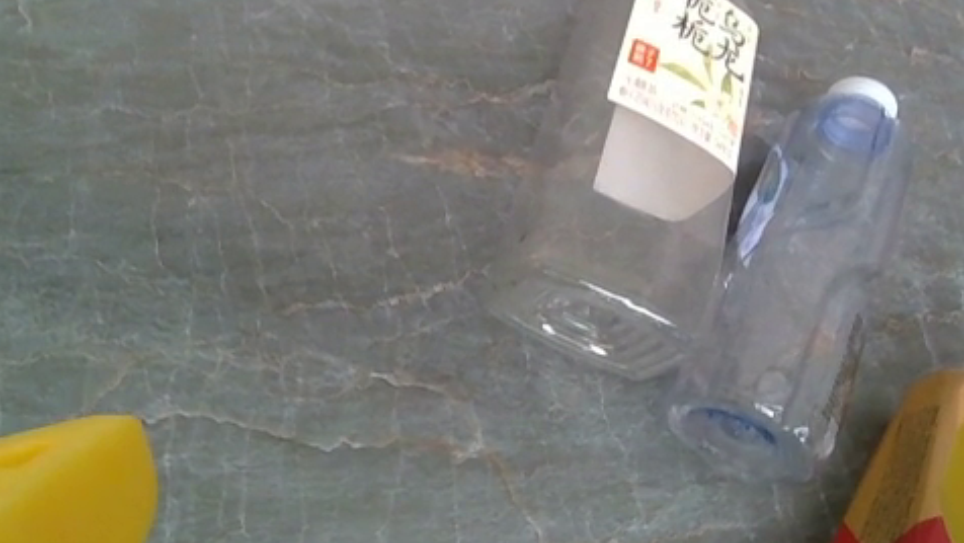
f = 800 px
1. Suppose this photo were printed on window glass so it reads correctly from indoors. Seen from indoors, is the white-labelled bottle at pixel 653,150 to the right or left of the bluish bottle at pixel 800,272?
left
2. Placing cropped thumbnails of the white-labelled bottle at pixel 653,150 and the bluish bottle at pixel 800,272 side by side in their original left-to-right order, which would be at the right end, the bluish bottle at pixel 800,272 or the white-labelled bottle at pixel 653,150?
the bluish bottle
